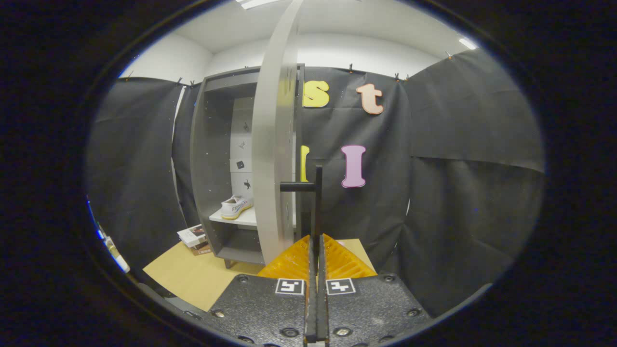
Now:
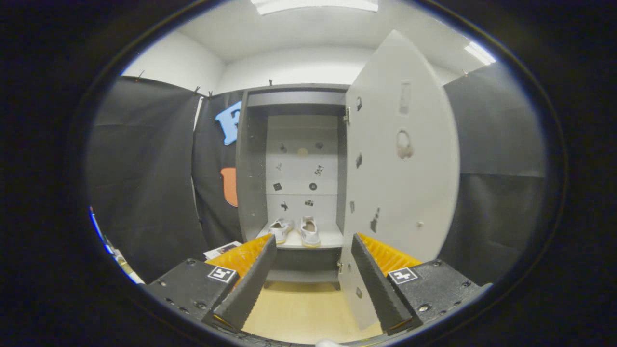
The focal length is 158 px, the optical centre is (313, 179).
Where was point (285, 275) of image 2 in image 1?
[241, 252]
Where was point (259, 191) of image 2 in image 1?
[222, 169]
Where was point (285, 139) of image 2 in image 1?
[248, 119]
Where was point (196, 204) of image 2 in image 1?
[177, 186]
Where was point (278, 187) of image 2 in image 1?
[241, 165]
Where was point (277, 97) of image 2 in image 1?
[231, 81]
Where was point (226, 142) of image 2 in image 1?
hidden
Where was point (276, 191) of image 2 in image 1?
[239, 169]
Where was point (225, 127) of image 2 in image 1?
hidden
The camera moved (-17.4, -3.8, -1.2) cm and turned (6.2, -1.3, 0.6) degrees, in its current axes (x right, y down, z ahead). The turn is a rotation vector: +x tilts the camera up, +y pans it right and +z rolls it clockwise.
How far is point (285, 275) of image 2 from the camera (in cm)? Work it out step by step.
In image 1: (241, 252)
Lens distortion: too large to triangulate
Depth by eye ≈ 53.5 cm
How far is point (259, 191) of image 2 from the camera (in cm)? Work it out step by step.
In image 1: (222, 169)
Lens distortion: too large to triangulate
Depth by eye ≈ 64.1 cm
